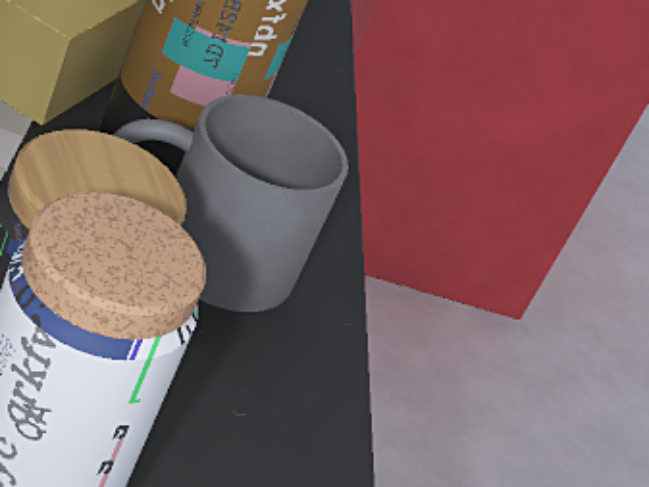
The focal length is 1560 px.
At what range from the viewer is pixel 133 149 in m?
0.64

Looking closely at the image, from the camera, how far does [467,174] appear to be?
2126mm

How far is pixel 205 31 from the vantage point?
75.7 centimetres

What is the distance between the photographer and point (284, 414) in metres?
0.72

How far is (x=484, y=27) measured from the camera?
78.23 inches

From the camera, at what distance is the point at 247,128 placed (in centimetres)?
77.9

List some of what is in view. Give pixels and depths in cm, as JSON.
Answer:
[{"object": "jar", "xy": [68, 385], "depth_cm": 52.4}, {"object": "mug", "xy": [245, 210], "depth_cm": 72.3}, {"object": "block", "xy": [64, 20], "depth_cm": 79.3}]

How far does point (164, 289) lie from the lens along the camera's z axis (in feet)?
1.71

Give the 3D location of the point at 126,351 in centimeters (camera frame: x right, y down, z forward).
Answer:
(-6.6, 3.6, 52.0)

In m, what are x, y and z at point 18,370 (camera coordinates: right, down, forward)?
(-0.103, 0.043, 0.529)

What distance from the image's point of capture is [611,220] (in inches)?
102.83
